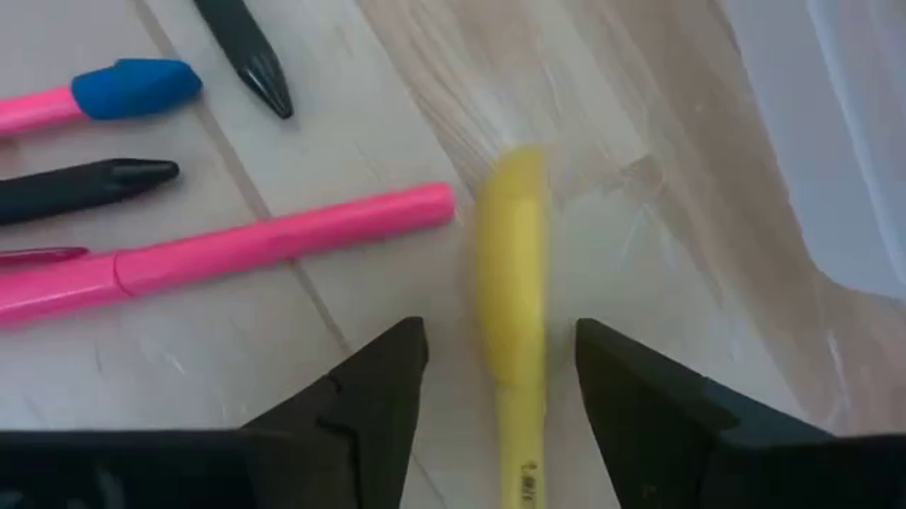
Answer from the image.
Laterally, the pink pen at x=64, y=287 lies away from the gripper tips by 90 mm to the left.
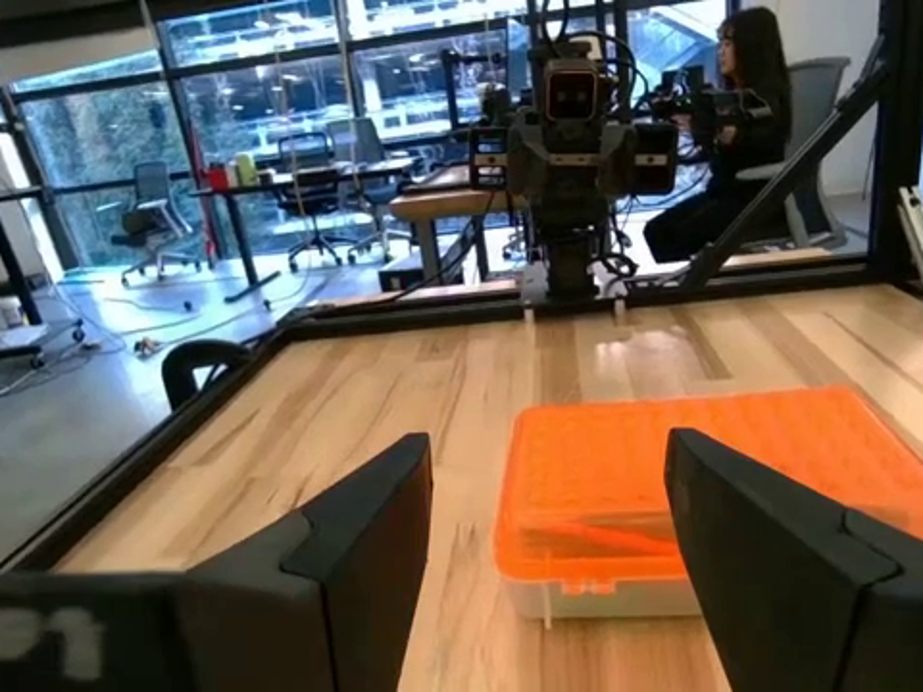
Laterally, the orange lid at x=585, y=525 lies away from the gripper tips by 29 mm to the right.
